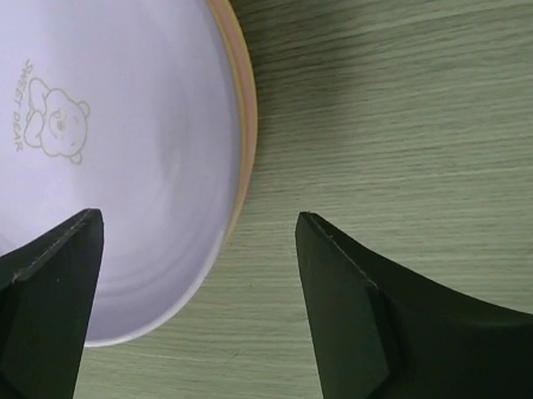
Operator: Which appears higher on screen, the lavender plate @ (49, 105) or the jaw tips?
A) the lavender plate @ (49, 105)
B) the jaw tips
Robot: A)
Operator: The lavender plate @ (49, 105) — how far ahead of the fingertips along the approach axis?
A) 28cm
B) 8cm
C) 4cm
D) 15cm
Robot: B)
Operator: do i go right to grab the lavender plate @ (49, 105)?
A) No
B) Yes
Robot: A)
